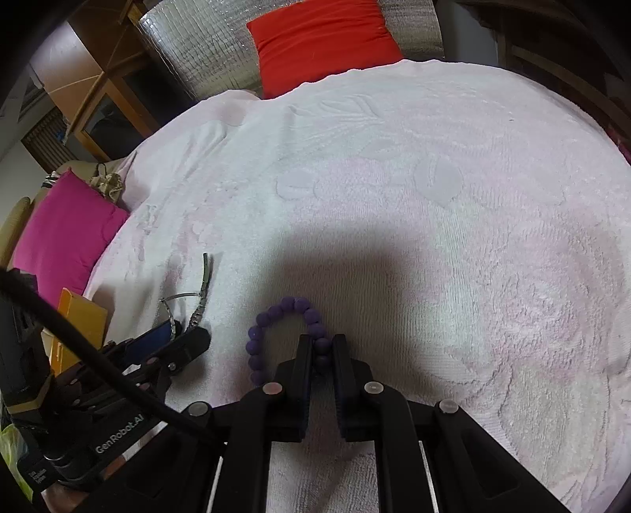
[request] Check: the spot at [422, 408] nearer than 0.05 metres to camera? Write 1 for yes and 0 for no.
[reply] 0
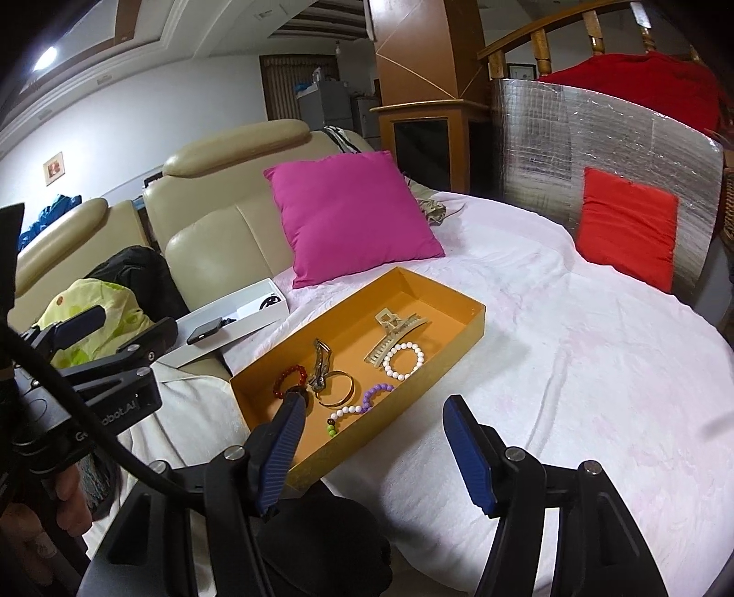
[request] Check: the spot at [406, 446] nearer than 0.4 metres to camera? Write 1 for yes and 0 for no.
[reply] 1
